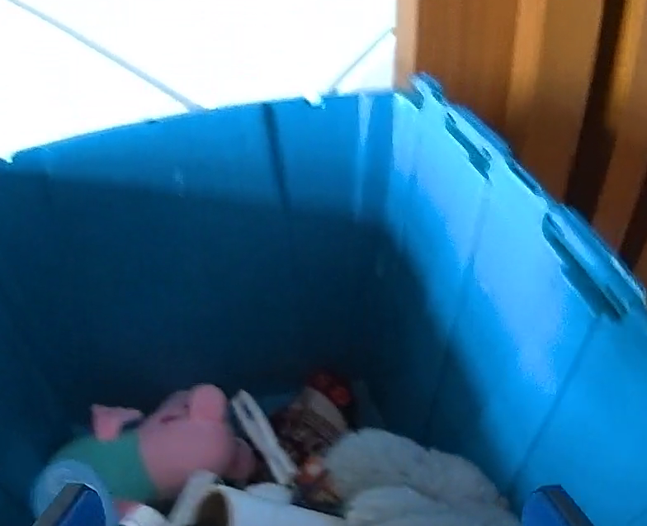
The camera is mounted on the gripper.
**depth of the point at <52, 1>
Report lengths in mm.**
Estimated at 432 millimeters.

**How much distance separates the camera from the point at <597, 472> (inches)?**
6.6 inches.

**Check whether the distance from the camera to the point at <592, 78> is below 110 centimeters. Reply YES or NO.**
YES.

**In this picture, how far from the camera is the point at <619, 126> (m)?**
Its depth is about 0.529 meters.

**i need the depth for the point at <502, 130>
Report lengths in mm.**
Close to 541 millimeters.

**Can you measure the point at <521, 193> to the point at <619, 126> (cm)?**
Best guess: 42.6 centimeters.

